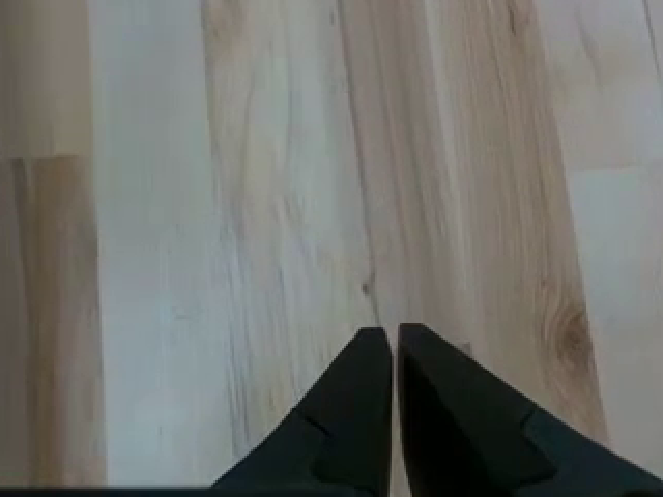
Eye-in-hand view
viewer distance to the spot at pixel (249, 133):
9.9 in
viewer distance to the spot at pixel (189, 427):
9.2 in
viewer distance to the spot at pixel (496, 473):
2.4 in
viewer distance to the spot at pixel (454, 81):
10.1 in
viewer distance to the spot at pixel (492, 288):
9.6 in
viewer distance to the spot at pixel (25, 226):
9.6 in
